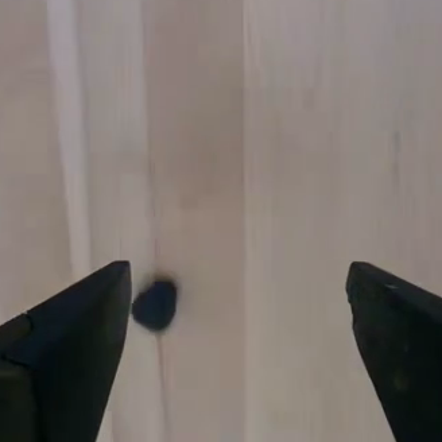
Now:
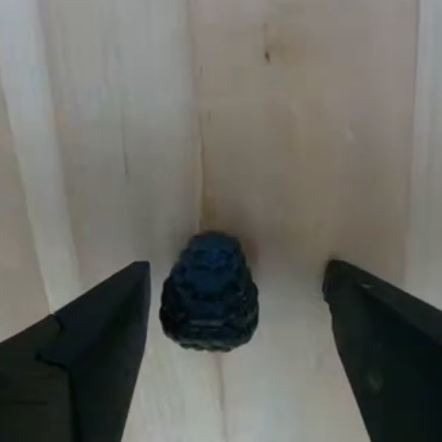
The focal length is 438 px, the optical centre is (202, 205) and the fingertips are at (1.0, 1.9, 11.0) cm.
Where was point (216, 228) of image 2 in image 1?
[164, 280]
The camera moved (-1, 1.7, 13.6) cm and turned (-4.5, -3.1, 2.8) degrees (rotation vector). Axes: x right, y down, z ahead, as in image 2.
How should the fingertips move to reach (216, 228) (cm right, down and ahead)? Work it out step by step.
Match in image 1: (164, 280)
Lens distortion: small
With the camera's turn undone = (164, 280) rotated by (4.5, 3.1, -2.8) degrees = (191, 246)
Shift in x = 191 − 216 = -25 px
Pixels from centre = 191 − 202 = -11 px
Depth = (focal length × move right − pixels from centre × move ahead) ÷ shift = (438 × (-1) − (-11) × 13.6) ÷ (-25) = (-438 − (-149.6)) ÷ (-25) = -288.4 ÷ (-25) = 11.5 cm
Right of the camera = (x − centre x) × depth ÷ focal length = (216 − 202) × 11.5 ÷ 438 = 0.4 cm
Down from the camera = (y − centre y) × depth ÷ focal length = (228 − 205) × 11.5 ÷ 438 = 0.6 cm
Offset = (right, down, depth) − fingertips = (0.4, 0.6, 11.5) − (1.0, 1.9, 11.0) = (-0.6, -1.3, 0.5) cm
If I closed now, would that point be between the fingertips? maybe
